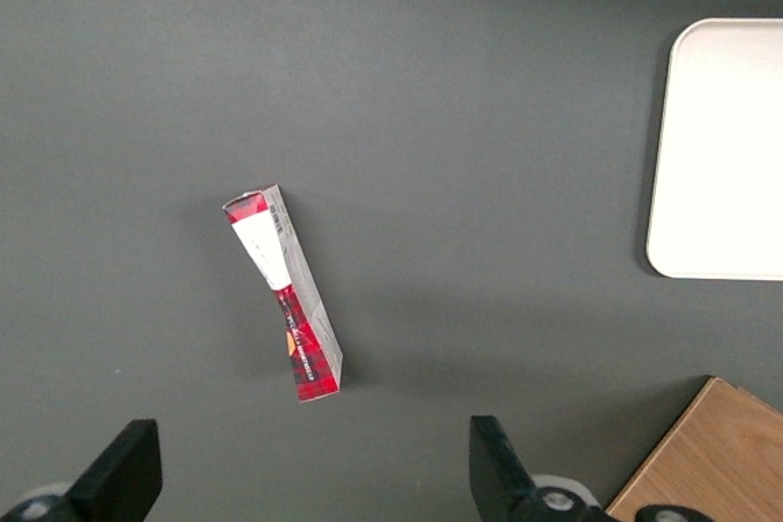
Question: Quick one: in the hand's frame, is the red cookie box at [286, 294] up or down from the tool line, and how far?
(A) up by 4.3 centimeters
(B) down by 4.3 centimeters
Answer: (B)

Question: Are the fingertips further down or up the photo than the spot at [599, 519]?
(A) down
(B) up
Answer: (B)

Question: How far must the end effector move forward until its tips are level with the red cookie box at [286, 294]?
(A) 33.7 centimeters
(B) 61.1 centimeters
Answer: (A)

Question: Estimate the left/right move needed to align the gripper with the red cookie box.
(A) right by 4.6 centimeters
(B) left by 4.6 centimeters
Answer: (B)

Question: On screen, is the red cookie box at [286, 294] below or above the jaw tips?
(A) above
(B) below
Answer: (A)

